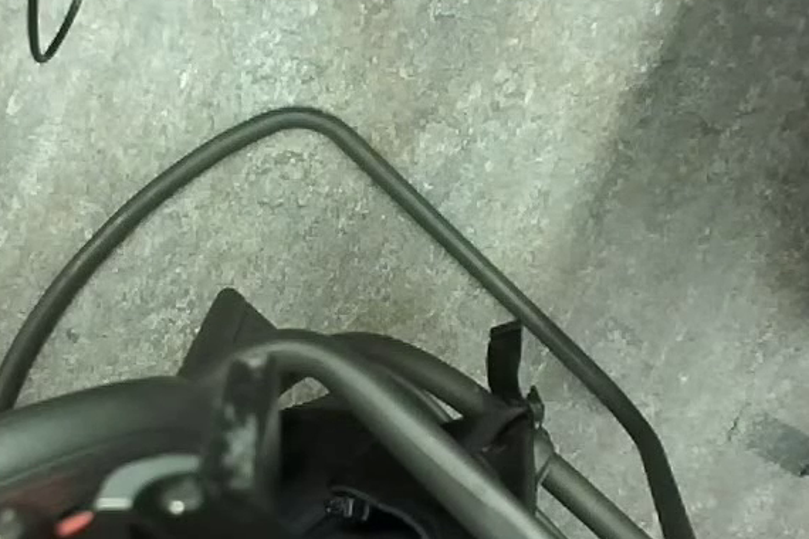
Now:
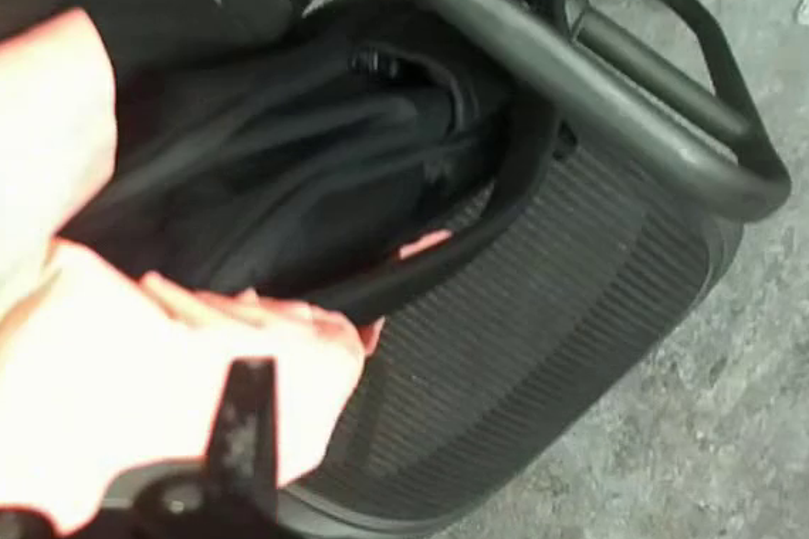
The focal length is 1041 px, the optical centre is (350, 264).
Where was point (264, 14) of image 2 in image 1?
hidden
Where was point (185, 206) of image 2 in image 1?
out of view
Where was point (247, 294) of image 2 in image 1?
out of view
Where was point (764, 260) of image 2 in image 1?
out of view
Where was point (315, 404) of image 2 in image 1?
out of view
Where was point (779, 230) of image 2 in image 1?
out of view
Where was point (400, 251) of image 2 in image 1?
out of view
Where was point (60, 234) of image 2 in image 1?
out of view
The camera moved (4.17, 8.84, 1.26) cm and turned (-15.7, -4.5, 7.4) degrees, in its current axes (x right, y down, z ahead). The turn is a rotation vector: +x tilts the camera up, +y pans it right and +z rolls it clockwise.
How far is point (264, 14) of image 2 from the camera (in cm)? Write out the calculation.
Match in image 1: hidden, so can't triangulate
Depth ≈ 54.4 cm
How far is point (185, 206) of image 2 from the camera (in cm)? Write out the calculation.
Match in image 1: out of view, so can't triangulate
Depth ≈ 46.7 cm
